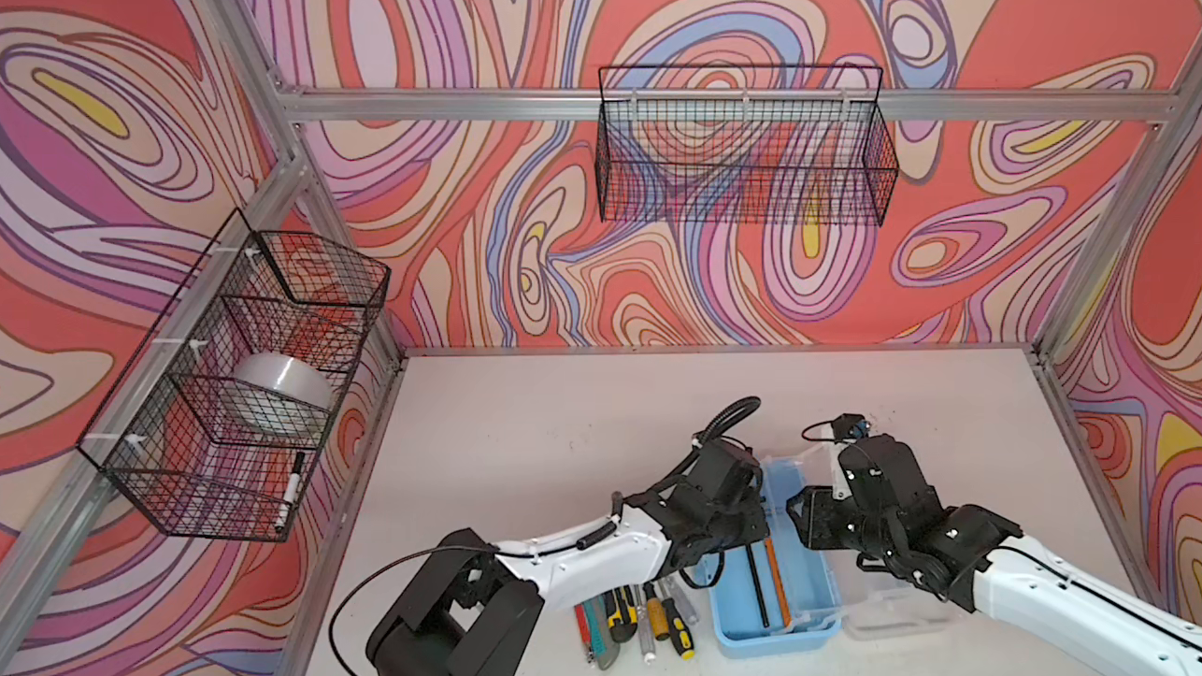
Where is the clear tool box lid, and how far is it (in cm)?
(886, 603), 81.5 cm
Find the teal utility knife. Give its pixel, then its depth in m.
(604, 643), 0.878 m
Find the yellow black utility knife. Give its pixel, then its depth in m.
(622, 625), 0.889 m
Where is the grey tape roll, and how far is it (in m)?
(291, 392), 0.732 m
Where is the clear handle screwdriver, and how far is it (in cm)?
(680, 599), 91.8 cm
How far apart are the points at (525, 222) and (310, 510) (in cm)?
54.2
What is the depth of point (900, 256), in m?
1.148
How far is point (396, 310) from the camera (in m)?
1.202
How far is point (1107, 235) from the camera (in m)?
1.081
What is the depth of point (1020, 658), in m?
0.886
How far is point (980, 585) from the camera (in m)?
0.560
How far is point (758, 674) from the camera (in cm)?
86.7
